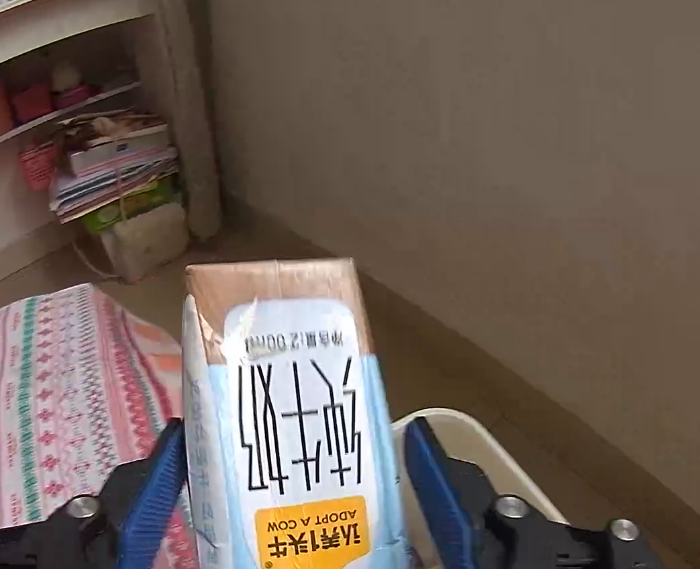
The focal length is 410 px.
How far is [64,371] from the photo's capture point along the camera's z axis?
0.345m

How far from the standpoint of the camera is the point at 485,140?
0.477 meters

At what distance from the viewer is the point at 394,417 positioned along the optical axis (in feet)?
2.030

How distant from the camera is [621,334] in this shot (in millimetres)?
420

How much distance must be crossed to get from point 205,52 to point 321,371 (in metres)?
0.997

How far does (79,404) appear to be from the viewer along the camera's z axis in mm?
318

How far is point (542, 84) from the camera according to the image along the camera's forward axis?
384 millimetres

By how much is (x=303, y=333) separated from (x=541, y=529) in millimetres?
74

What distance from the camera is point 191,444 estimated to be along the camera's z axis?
9.0 centimetres

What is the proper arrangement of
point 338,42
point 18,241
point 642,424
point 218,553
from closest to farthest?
1. point 218,553
2. point 642,424
3. point 338,42
4. point 18,241

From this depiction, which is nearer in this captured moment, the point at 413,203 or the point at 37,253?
the point at 413,203

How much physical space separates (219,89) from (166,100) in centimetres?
13.4

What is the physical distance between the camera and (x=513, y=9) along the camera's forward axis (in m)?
0.361

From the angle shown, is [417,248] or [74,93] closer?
[417,248]

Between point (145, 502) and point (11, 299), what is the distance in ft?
4.038

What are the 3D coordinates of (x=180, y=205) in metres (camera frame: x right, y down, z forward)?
(-0.410, -0.203, 0.944)

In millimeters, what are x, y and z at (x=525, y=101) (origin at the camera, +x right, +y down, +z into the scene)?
(205, -212, 411)

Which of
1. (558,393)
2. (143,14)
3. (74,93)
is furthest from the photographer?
(74,93)

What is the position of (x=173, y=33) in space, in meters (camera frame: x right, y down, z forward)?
(-0.361, -0.562, 0.720)

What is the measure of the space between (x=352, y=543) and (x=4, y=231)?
1.392 metres

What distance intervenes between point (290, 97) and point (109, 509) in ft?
2.553

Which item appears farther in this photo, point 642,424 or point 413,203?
point 413,203

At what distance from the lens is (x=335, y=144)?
0.692 meters
